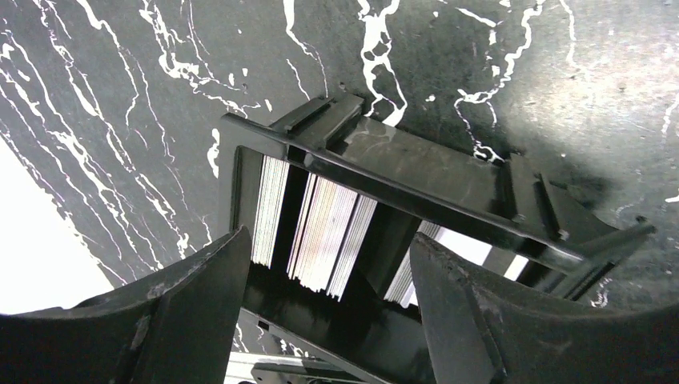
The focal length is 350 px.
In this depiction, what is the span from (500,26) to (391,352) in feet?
0.568

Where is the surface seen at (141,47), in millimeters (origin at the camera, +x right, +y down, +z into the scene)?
(-128, -99, 229)

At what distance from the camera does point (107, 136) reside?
28.4 cm

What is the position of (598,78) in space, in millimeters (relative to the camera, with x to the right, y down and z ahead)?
(117, -51, 151)

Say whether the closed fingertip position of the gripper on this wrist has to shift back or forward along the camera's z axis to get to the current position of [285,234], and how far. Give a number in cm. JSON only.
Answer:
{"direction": "forward", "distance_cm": 3.6}

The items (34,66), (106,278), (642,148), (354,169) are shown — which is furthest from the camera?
(106,278)

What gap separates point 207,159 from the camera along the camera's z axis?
0.256 m

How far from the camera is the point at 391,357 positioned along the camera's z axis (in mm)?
190

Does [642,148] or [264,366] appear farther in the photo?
[264,366]

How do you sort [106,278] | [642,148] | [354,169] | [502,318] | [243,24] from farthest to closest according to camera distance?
1. [106,278]
2. [243,24]
3. [642,148]
4. [354,169]
5. [502,318]

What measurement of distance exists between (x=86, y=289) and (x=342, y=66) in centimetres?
45.4

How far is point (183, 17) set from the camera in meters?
0.207

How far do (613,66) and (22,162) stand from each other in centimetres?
48.1

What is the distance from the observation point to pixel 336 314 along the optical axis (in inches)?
7.88

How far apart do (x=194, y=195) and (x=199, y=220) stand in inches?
0.97

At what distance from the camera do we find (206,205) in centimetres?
28.0

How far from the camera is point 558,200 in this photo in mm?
151

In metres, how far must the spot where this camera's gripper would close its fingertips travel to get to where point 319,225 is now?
0.024

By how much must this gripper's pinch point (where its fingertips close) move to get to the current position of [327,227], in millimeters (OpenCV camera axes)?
(-1, -2, 23)

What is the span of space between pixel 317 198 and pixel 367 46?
0.083 meters

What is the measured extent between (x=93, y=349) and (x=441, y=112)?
0.567ft

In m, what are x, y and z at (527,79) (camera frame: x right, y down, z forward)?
(0.091, -0.054, 0.160)

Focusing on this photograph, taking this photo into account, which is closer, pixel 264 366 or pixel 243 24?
pixel 243 24

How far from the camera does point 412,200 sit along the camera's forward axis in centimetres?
12.8

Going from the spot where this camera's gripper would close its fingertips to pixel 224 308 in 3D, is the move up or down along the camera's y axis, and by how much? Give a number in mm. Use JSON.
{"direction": "down", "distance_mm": 20}

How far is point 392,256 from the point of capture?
0.617ft

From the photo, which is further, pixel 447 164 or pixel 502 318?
pixel 447 164
